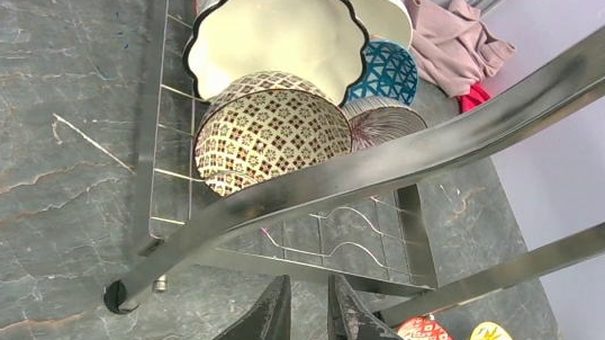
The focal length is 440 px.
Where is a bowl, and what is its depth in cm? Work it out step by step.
Position in the image: (274, 17)
Opposite edges: (193, 27), (366, 34)
Size in the image = √((366 − 193)² + (34 − 27)²) = 173 px
True size ≈ 12.7 cm
Distance from the camera = focal length × true size ÷ size in the image = 440 × 12.7 ÷ 173 = 32.3 cm
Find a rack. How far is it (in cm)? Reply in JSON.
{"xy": [242, 231], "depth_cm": 20.1}
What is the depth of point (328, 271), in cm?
41.4
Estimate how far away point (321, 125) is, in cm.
31.5
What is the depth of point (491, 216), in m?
0.749
